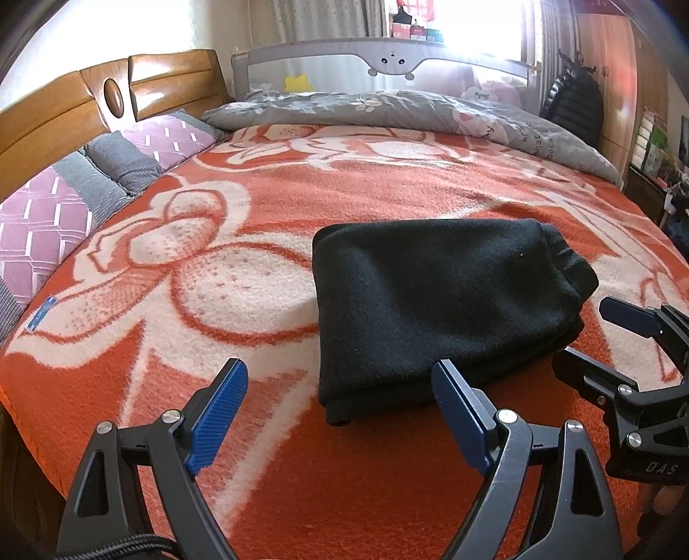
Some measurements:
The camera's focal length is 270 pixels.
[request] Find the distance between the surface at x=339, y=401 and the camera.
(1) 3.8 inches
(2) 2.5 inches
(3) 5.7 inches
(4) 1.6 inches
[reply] (3)
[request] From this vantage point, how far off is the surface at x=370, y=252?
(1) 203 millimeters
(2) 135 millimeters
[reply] (1)
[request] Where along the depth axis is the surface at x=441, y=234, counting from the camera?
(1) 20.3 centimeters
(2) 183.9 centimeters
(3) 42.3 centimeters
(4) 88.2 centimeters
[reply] (1)
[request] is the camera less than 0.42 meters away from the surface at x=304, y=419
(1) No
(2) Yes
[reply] (2)
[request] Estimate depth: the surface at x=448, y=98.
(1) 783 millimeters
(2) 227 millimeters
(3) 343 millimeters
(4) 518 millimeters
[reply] (1)
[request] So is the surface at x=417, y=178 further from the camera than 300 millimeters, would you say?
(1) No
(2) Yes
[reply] (2)
